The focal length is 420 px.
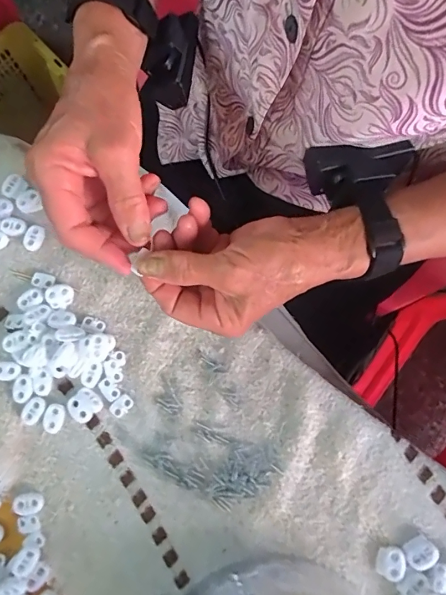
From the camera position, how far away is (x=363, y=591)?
0.306m

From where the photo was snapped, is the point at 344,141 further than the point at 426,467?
No

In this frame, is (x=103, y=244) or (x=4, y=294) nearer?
(x=103, y=244)

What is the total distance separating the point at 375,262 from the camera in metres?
0.293

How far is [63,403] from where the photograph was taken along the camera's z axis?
0.334 meters

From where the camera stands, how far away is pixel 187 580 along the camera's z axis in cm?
31.1

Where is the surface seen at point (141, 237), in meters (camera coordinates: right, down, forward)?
(-0.055, -0.040, 0.284)

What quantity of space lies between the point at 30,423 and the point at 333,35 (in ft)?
1.105

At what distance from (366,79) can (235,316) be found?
160mm

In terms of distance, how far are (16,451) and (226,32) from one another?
1.193ft

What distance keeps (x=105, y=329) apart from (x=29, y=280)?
0.076 meters

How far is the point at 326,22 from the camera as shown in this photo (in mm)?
239

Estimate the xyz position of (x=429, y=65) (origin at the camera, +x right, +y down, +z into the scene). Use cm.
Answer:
(10.1, -11.4, 21.0)

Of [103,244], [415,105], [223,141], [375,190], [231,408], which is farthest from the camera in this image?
[223,141]

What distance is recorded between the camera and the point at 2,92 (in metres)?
0.765

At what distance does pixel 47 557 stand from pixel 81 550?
0.082 ft

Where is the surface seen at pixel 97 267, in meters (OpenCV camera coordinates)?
(-0.107, -0.026, 0.358)

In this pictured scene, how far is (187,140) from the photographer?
0.450 meters

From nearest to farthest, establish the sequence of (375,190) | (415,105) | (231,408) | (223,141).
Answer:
(415,105) < (375,190) < (231,408) < (223,141)

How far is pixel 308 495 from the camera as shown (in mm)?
322

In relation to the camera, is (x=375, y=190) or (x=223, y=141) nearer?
(x=375, y=190)

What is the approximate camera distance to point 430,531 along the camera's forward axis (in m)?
0.315

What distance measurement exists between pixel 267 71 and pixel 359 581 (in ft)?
1.206
